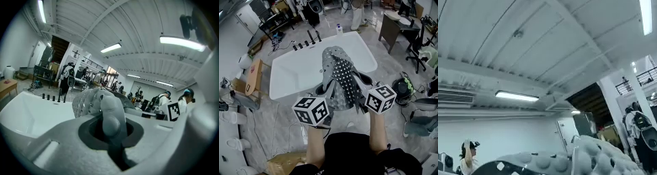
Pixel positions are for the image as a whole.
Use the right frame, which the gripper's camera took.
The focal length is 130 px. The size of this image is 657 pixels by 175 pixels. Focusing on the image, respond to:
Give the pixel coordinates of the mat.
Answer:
[599,155]

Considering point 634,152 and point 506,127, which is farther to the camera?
point 506,127

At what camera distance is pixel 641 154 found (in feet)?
5.825

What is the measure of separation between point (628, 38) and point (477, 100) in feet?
13.087

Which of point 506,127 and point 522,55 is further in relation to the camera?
point 506,127

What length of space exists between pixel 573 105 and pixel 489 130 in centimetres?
297.9

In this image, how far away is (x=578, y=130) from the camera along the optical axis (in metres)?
3.860

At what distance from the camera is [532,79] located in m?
3.260

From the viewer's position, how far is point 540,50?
97.11 inches

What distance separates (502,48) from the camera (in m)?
2.201

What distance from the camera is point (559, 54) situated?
267.7 centimetres

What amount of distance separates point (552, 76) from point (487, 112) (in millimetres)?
1923

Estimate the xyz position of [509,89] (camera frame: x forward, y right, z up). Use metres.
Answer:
(3.383, -0.979, -0.039)

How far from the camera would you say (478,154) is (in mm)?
2860

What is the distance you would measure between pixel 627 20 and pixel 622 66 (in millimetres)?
1370

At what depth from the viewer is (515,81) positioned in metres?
2.818

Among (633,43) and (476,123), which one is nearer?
(633,43)

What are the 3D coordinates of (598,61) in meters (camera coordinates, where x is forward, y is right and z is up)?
(3.209, 1.296, 0.717)
